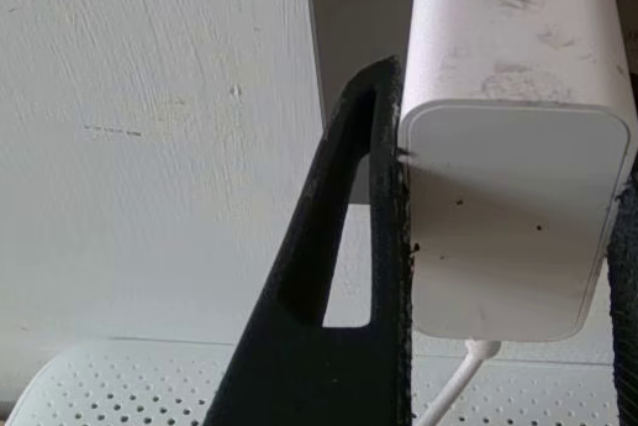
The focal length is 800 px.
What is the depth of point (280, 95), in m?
0.175
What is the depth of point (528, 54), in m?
0.105
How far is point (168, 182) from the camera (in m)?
0.195
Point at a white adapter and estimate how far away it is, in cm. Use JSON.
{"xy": [520, 114], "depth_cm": 10.0}
